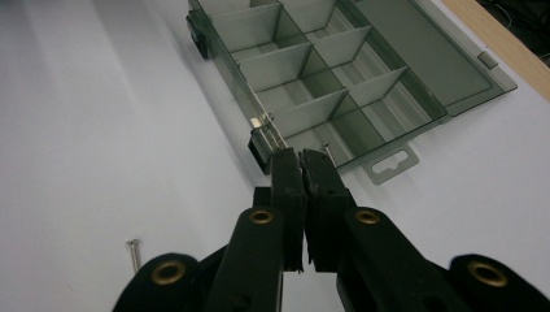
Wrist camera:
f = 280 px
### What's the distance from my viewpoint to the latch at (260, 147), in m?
~0.188 meters.

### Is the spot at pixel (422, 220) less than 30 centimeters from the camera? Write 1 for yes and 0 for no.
1

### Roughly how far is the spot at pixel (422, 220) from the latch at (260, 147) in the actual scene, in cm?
~13.6 centimeters.

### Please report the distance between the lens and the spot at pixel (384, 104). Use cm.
~25.6 centimeters.

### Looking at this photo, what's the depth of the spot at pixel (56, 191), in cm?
~18.0 centimeters.

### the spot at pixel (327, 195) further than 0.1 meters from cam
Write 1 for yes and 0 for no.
0

